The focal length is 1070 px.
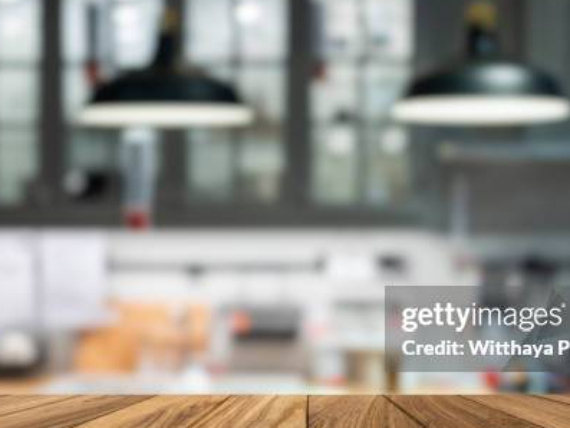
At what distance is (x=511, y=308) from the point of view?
413 mm

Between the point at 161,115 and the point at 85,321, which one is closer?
the point at 161,115

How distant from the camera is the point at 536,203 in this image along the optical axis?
4.16 meters

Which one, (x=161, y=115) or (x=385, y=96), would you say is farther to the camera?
(x=385, y=96)

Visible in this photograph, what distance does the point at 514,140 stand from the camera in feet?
13.1

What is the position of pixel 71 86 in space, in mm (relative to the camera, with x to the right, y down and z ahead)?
(-812, -482, 4068)

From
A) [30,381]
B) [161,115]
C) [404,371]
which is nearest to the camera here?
[404,371]

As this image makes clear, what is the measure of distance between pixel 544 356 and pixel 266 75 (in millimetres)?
3669

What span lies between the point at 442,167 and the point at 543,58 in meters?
0.55

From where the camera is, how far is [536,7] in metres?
3.99

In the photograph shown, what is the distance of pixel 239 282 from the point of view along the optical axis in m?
4.25

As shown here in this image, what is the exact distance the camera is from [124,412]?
48cm

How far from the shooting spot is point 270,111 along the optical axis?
13.3ft

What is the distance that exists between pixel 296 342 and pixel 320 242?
0.48 metres

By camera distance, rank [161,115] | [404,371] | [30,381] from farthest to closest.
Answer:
[30,381] > [161,115] > [404,371]

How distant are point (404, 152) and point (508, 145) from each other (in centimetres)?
40

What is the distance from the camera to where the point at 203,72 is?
2.56 m

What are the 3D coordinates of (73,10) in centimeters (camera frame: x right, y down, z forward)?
(-80, -77, 408)

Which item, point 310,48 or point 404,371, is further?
point 310,48

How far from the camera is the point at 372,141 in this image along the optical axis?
159 inches

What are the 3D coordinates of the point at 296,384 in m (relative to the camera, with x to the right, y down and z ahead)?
(0.04, 0.53, 3.34)

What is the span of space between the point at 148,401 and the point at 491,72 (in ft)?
6.03

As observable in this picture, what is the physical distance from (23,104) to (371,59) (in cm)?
134
